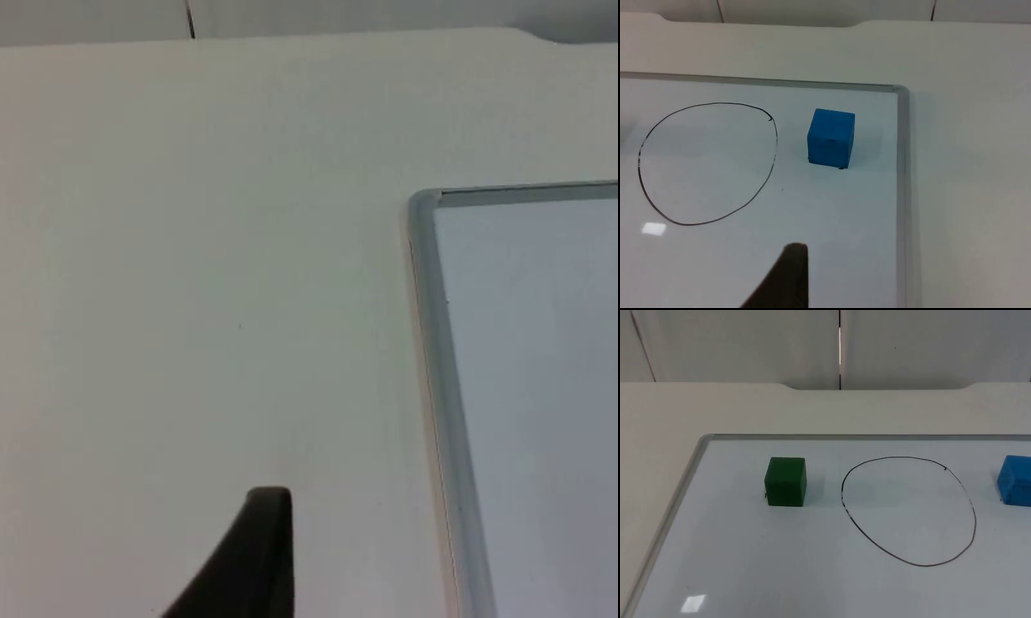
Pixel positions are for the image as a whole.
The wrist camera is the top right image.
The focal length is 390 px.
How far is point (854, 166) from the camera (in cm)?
48.3
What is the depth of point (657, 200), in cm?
45.6
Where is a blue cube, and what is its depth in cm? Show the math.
Position in the image: (831, 137)
Edges: (826, 166), (834, 110)
Size in the image = √((834 - 826)² + (166 - 110)²) = 57 px
Actual size ≈ 6.8 cm
Distance = focal length · actual size / size in the image = 390 · 6.8 / 57 = 46.5 cm
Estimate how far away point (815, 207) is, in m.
0.44
